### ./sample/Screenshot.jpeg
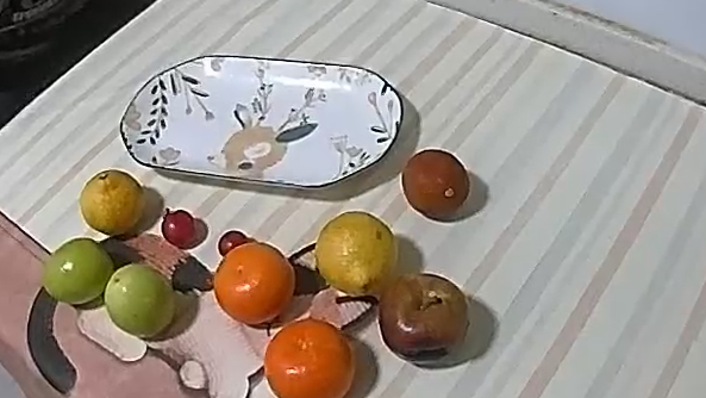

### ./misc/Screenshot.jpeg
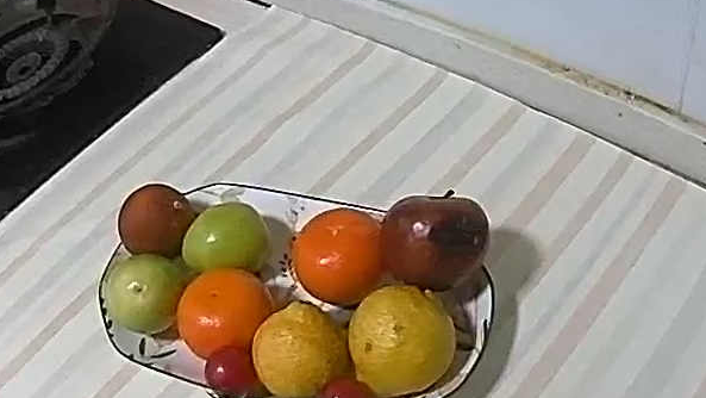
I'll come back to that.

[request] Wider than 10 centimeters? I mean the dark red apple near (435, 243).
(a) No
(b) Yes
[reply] (a) No
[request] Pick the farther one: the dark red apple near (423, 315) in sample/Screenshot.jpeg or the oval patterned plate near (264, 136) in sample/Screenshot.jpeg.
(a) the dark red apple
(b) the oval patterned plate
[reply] (b) the oval patterned plate
